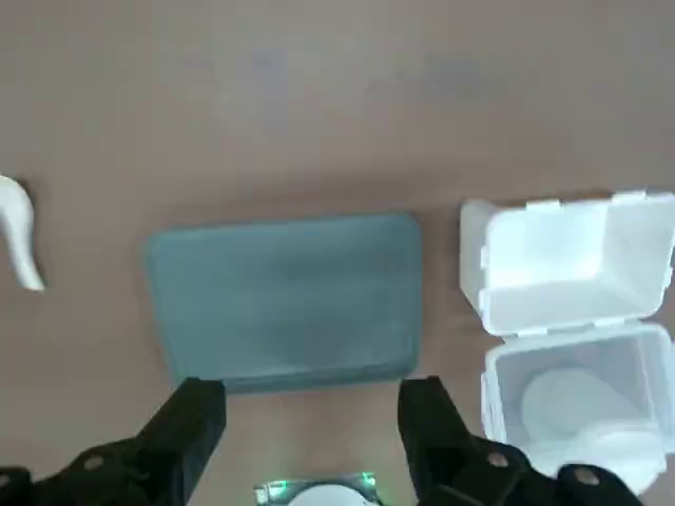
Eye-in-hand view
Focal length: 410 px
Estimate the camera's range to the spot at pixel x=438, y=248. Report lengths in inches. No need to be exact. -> Roughly 21 in.
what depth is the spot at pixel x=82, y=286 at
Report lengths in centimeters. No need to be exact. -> 52 cm from the camera.
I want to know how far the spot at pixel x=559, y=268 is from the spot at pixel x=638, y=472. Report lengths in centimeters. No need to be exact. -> The distance is about 27 cm.
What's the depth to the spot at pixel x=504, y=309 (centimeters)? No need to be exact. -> Close to 51 cm.
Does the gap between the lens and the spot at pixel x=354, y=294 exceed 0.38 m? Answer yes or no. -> yes
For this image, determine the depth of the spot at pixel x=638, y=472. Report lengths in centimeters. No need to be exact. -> The spot at pixel x=638, y=472 sits about 50 cm away.
